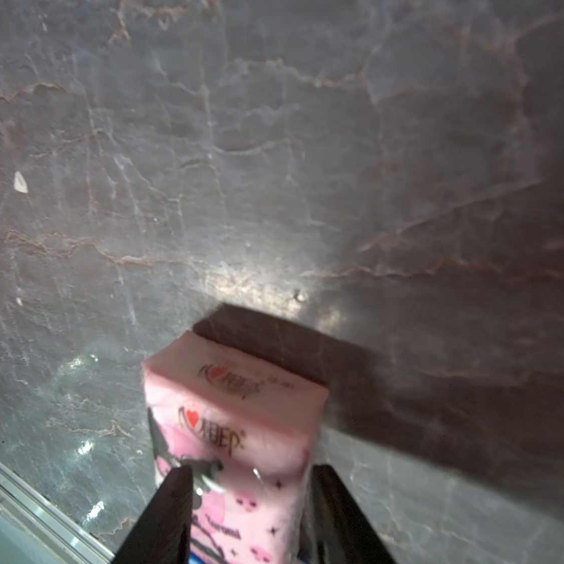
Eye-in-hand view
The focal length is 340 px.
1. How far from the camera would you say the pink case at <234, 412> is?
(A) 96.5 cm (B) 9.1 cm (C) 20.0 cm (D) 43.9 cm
B
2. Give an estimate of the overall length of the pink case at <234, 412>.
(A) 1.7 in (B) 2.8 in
B
